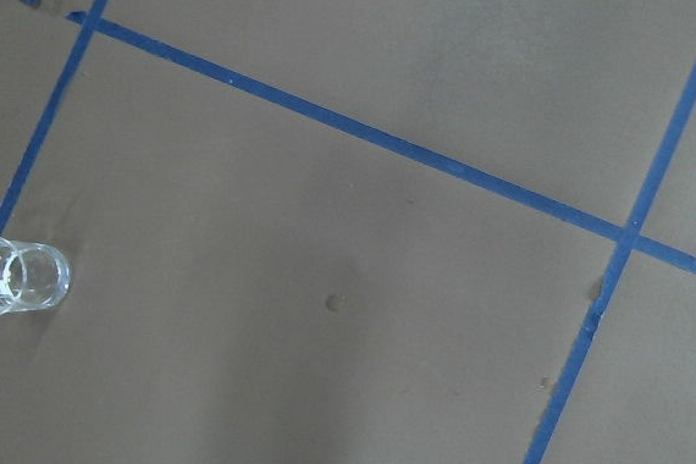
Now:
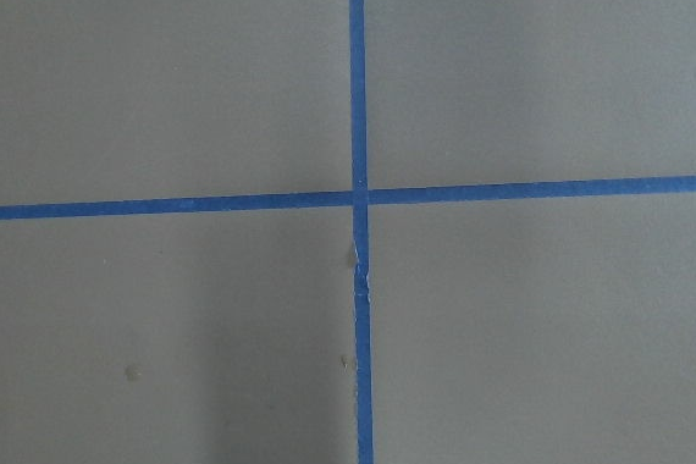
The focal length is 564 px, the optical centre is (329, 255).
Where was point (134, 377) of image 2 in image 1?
[334, 308]
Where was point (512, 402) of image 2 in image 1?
out of view
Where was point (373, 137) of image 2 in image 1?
[666, 186]
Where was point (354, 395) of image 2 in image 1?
[540, 417]
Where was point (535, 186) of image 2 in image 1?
out of view
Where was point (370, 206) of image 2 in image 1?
[634, 251]
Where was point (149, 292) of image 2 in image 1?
[382, 235]
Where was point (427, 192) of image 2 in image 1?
[695, 262]
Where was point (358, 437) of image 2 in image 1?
[526, 457]
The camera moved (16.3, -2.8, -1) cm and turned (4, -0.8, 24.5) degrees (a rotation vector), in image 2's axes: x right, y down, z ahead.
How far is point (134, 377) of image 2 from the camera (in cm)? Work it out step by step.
Match in image 1: (334, 308)
Lens distortion: small
Without the rotation = (334, 308) rotated by (-4, 0.8, -24.5) degrees = (372, 338)
Parallax in x = 372 - 134 = 238 px
Pixels from centre = 372 - 329 = 43 px
Depth = (focal length * move right - pixels from centre * move ahead) / parallax = (564 * 16.3 - 43 * (-1)) / 238 = (9193.2 - (-43)) / 238 = 9236.2 / 238 = 38.8 cm
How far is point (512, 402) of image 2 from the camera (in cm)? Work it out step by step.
Match in image 1: out of view, so can't triangulate
Depth ≈ 36.0 cm
